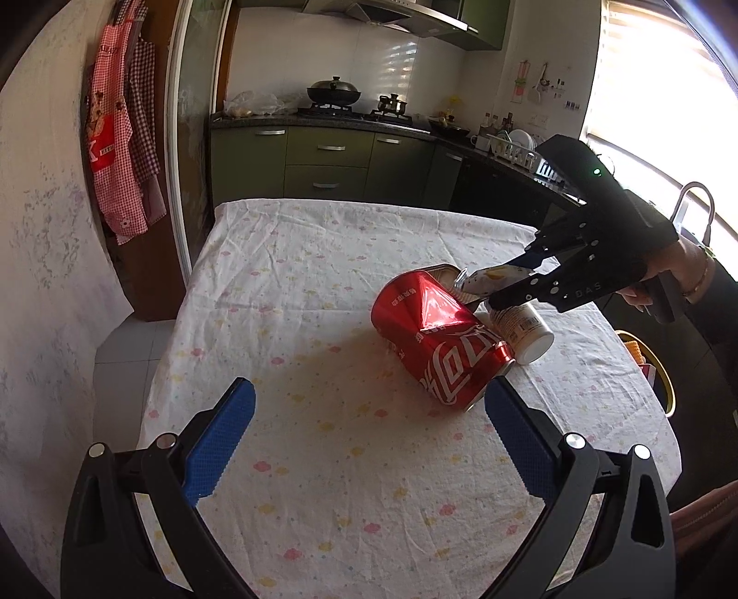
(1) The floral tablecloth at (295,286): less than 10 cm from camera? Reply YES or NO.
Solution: NO
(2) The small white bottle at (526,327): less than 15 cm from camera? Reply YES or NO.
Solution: NO
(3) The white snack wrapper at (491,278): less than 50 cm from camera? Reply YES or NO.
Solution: YES
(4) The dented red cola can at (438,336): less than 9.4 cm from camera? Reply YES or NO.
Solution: NO
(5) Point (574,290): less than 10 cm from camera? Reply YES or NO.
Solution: NO
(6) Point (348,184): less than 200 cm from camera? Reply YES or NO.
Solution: YES
